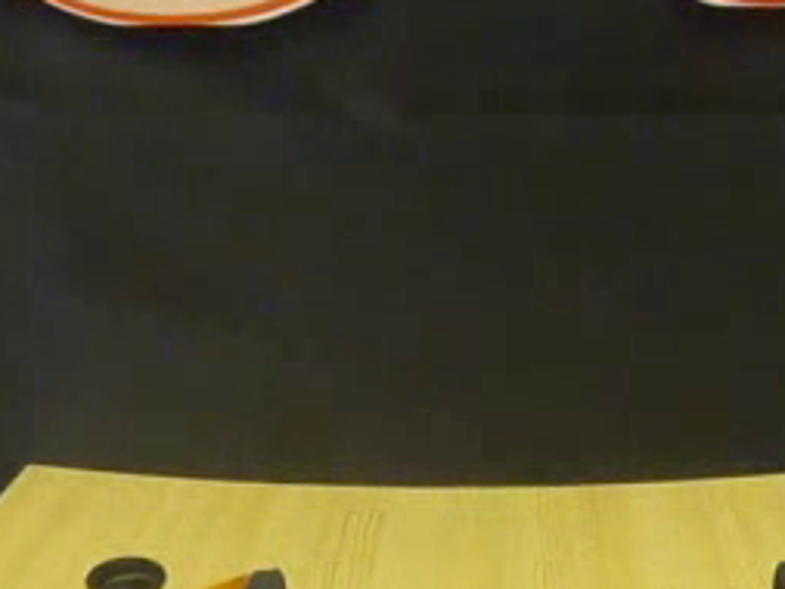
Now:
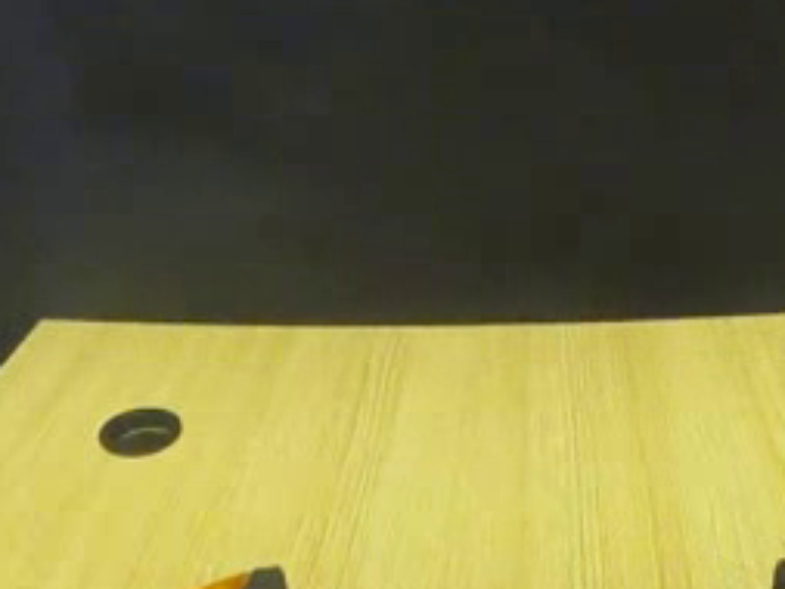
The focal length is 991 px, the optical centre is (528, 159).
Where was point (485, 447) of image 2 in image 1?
out of view
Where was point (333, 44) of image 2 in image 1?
[314, 226]
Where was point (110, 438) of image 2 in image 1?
[96, 583]
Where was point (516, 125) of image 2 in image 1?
[488, 305]
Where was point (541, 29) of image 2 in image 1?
[513, 216]
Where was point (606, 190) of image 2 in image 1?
[574, 365]
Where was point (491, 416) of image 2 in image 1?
[462, 577]
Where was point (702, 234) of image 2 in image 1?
[667, 404]
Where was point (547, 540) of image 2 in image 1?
out of view
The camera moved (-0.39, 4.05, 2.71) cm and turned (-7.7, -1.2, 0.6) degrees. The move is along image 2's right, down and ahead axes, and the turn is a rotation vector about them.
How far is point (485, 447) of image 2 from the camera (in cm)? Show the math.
Match in image 1: out of view, so can't triangulate
Depth by eye ≈ 53.3 cm
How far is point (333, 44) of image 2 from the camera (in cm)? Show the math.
Match in image 1: (314, 226)
Lens distortion: too large to triangulate
Depth by eye ≈ 53.2 cm
